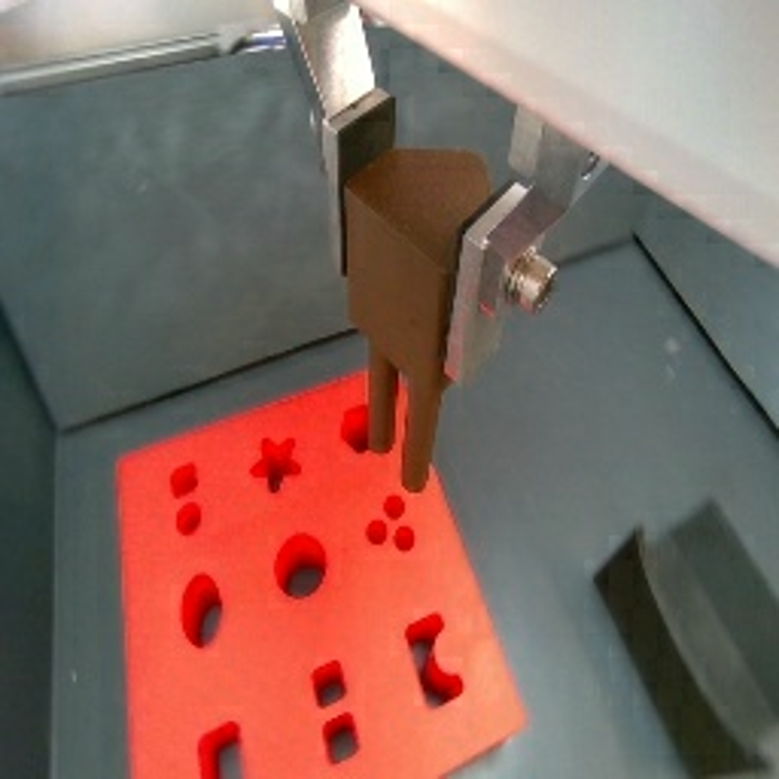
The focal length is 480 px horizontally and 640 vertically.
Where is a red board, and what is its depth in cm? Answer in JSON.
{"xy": [263, 625], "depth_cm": 31.3}
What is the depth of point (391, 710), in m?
0.294
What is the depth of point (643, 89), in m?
0.062
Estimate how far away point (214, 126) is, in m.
0.419
